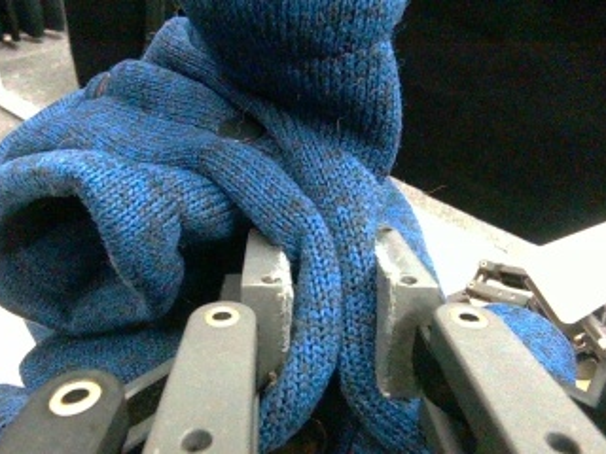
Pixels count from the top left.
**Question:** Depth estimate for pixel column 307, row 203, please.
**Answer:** Its depth is about 9.0 cm.

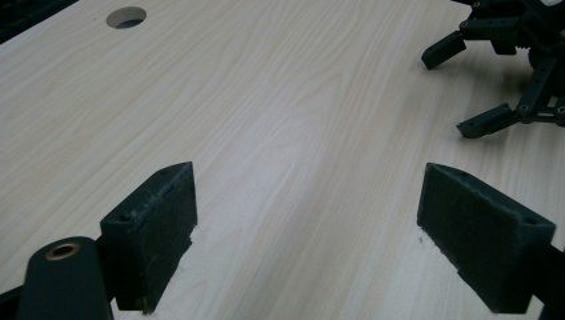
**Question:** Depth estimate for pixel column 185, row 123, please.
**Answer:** Its depth is about 27.4 cm.

